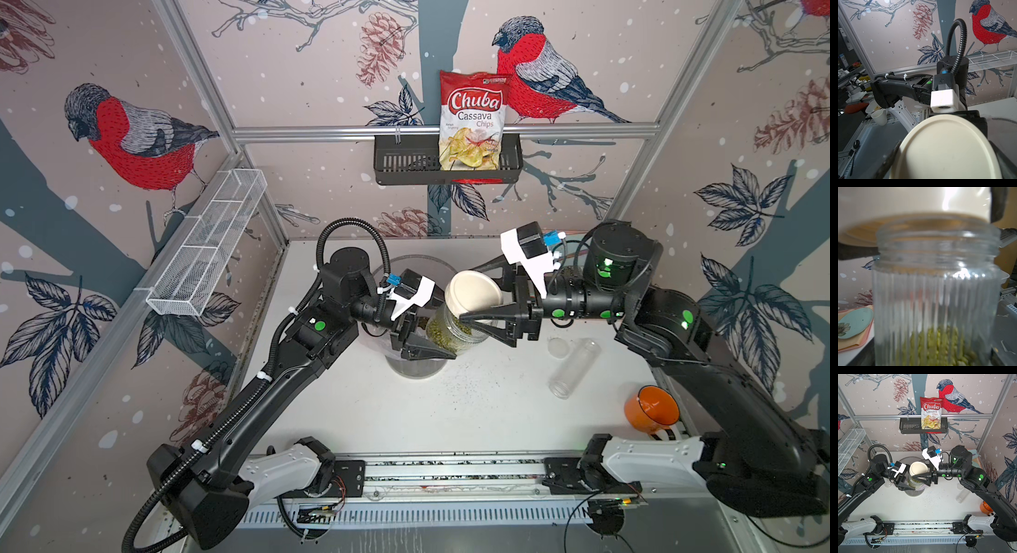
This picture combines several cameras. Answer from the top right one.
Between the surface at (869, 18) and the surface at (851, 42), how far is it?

0.157 m

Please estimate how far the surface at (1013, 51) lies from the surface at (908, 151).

0.853 m

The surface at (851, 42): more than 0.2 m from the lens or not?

yes

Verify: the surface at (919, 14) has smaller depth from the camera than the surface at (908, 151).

no

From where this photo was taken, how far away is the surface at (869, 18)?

0.580 m

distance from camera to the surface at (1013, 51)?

0.605 m

